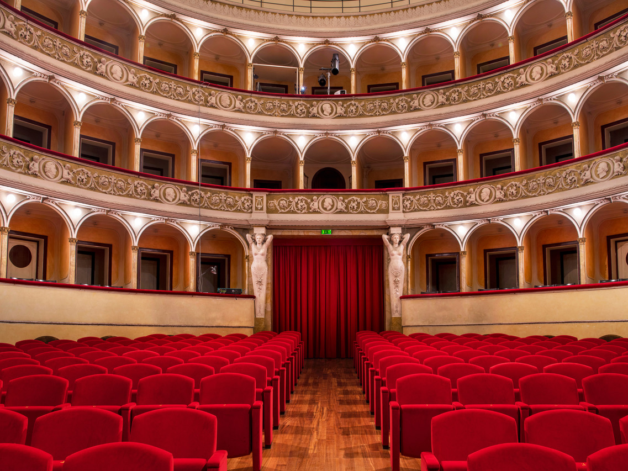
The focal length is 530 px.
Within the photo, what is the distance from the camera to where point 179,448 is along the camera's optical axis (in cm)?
334

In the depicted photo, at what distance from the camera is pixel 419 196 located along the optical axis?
1644cm

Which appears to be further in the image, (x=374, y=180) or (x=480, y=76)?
(x=374, y=180)

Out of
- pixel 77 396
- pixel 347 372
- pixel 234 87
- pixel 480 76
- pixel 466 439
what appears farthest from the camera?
pixel 234 87

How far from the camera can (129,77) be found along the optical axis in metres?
15.8

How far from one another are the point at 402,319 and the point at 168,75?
1033 centimetres

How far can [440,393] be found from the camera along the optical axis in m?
4.73

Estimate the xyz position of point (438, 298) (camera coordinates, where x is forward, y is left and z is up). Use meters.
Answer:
(14.50, -3.45, -1.74)

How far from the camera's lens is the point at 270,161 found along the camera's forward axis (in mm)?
19937

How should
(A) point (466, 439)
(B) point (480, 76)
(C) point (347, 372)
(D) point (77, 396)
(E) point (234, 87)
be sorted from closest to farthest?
1. (A) point (466, 439)
2. (D) point (77, 396)
3. (C) point (347, 372)
4. (B) point (480, 76)
5. (E) point (234, 87)

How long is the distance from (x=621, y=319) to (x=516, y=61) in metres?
9.84

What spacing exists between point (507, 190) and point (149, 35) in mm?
12824

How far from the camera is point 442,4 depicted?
18.0 m

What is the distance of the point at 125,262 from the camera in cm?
1673

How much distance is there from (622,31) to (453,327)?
342 inches

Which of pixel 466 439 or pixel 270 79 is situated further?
pixel 270 79

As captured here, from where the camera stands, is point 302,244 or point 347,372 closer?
point 347,372

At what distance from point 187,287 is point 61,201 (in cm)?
484

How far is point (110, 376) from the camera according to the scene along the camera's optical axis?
4.66 meters

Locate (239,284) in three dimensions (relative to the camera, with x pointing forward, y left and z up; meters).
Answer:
(18.70, 2.62, -1.73)

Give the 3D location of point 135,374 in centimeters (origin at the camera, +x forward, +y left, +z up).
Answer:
(552, 185, -144)

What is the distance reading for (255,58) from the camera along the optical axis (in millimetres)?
19575

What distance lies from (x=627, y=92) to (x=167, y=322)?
14124 mm
